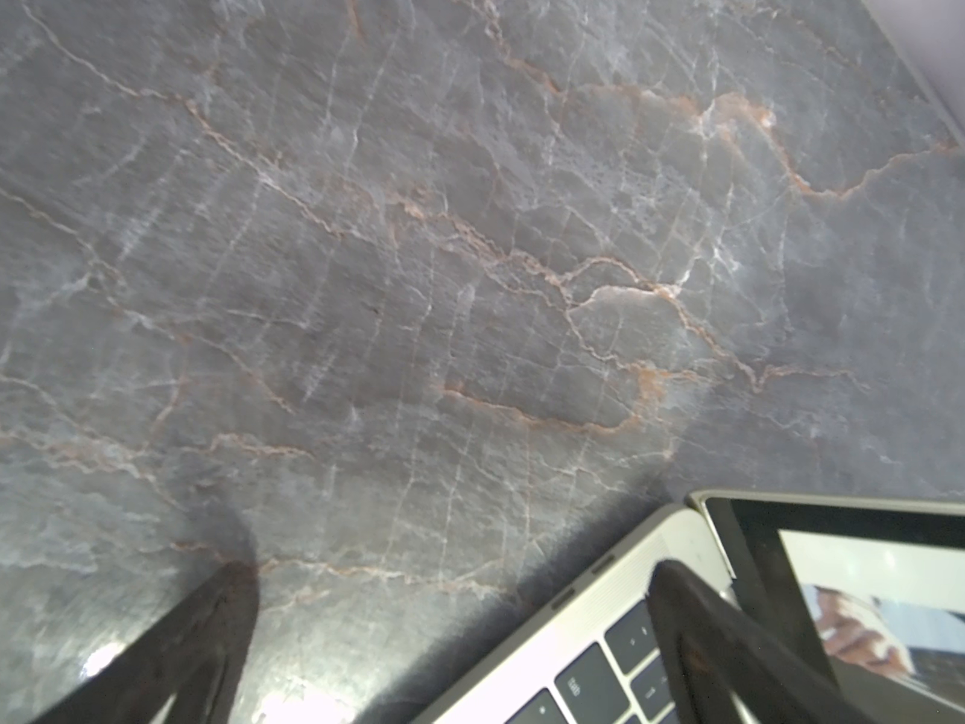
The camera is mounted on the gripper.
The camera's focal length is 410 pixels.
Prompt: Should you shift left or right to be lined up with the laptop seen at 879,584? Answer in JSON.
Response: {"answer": "right"}

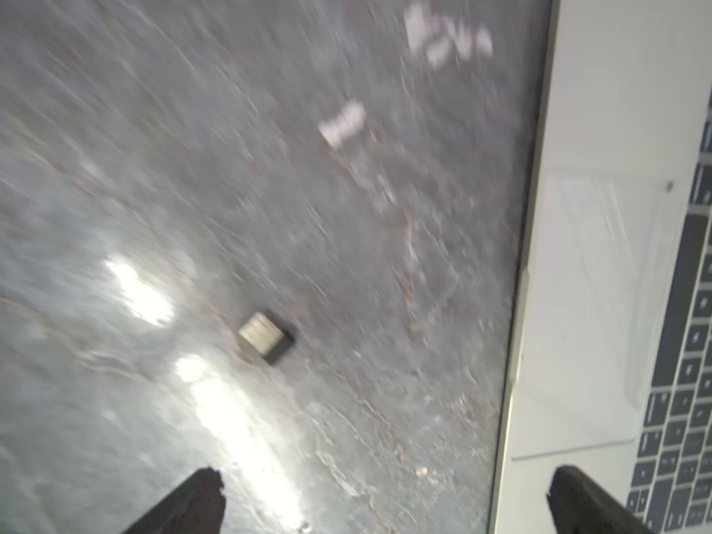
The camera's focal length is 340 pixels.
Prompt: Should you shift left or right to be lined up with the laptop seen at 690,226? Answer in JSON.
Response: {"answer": "right"}

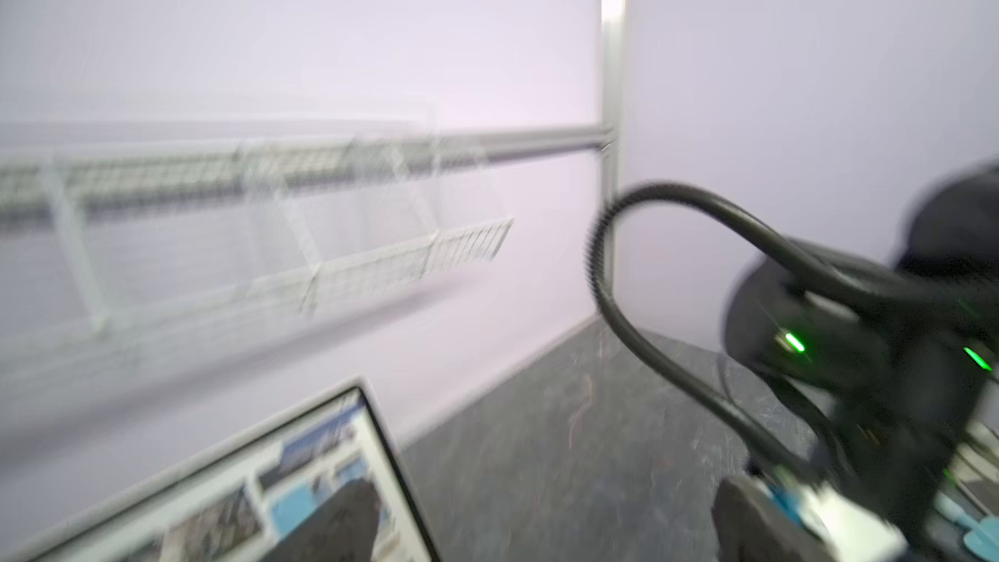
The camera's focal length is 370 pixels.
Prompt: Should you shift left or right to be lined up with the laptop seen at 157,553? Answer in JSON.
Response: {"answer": "left"}

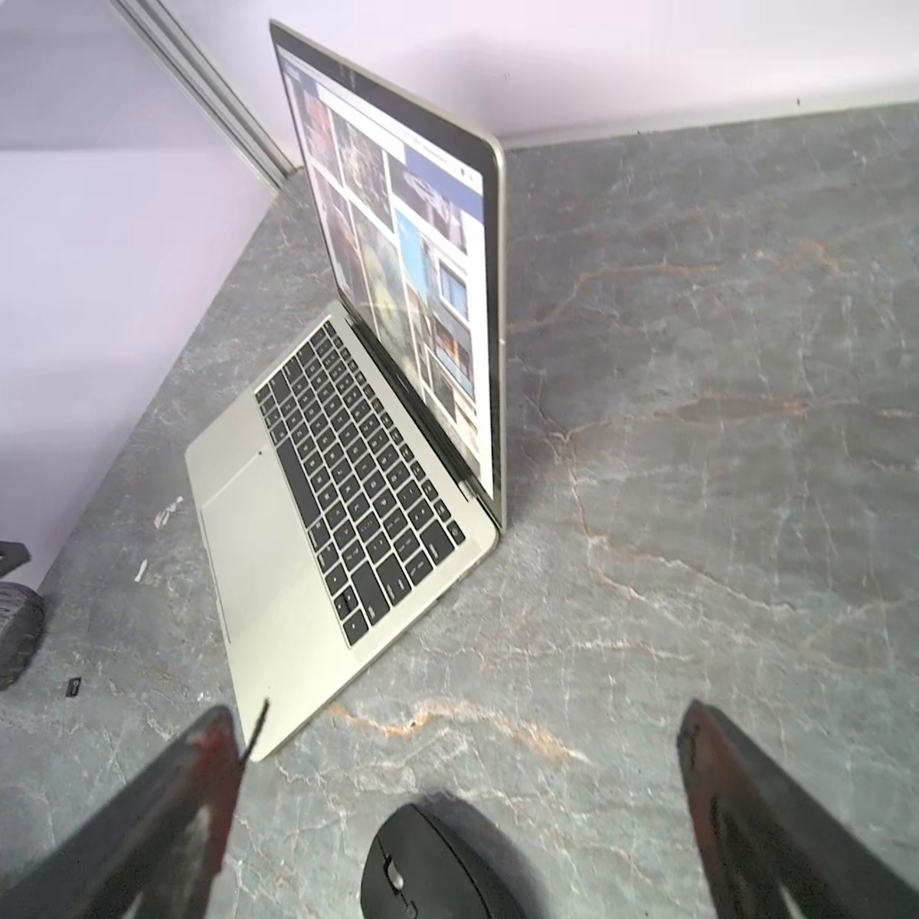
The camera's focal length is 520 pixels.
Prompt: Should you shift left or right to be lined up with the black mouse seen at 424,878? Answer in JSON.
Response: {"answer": "left"}

